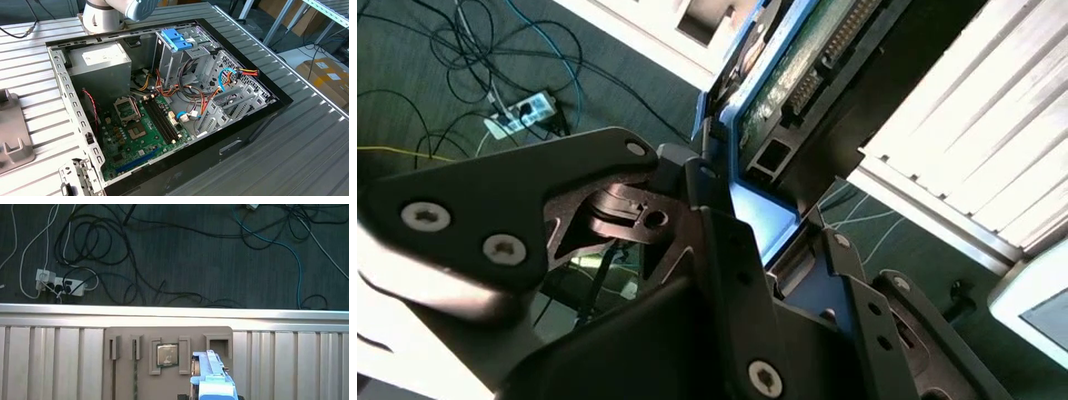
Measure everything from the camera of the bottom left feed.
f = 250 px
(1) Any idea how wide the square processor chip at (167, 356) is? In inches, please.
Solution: 1.3in
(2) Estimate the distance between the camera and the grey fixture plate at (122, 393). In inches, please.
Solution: 16.0in
